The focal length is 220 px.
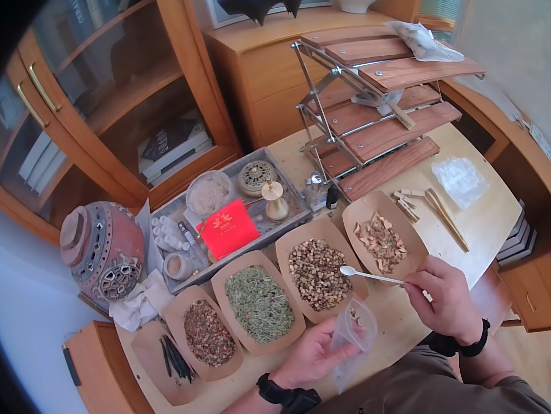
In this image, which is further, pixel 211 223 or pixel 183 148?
pixel 183 148

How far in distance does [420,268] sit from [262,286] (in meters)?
0.26

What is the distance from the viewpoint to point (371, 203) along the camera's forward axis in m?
0.40

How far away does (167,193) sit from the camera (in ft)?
2.25

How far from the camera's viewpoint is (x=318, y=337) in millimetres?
273

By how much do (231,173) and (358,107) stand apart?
28.0cm

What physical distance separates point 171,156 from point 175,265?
39.8cm

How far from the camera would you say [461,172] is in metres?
0.39

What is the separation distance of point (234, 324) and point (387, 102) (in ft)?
1.49

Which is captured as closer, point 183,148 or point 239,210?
point 239,210

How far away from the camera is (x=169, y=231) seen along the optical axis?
40.2cm

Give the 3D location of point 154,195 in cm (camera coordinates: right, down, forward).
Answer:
(-40.9, -3.9, 66.2)

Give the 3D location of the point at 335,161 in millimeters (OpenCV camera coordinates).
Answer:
(121, -92, 429)

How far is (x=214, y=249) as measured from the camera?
0.38 meters

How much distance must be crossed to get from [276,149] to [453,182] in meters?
0.43

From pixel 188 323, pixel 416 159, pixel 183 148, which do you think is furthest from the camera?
pixel 183 148

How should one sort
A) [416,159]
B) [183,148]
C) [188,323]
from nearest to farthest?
[188,323] → [416,159] → [183,148]

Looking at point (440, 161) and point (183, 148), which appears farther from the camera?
point (183, 148)

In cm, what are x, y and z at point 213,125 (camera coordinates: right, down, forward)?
(-18.8, -23.6, 59.8)

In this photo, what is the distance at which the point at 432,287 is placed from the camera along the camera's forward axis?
0.693 feet

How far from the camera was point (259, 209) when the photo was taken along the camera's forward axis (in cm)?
44.0

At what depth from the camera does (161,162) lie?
25.73 inches

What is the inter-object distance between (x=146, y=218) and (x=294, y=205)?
33.6cm
